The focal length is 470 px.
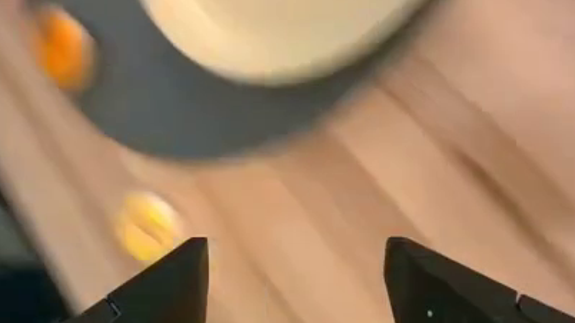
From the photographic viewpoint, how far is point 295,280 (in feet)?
0.85

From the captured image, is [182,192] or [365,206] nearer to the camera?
[365,206]

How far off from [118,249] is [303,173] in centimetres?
15.5

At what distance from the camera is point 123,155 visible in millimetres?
304

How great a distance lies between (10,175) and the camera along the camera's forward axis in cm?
36.0

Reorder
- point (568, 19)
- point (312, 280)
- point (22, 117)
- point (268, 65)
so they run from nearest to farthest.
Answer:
point (568, 19) → point (268, 65) → point (312, 280) → point (22, 117)

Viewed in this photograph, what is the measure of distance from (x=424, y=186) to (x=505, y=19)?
3.13 inches

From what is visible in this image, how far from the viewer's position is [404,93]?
223mm

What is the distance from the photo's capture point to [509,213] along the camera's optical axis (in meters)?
0.21

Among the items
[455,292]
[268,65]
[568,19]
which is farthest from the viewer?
[268,65]

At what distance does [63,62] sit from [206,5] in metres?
0.13

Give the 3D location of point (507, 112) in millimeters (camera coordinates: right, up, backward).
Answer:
(94, 21, -206)

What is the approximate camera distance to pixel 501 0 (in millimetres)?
201

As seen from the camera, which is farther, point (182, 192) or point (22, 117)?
point (22, 117)

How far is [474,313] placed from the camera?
7.4cm

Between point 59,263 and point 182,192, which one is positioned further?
point 59,263

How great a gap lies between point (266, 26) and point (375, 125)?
70 millimetres

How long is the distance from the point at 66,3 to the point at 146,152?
11.5 cm

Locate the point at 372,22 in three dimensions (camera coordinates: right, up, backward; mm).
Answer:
(37, 61, -208)

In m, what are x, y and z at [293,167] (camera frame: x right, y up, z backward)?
(0.003, -0.004, -0.252)

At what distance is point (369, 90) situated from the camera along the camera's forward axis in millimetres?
230

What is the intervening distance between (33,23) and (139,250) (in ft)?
0.59

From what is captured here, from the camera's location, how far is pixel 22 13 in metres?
0.33
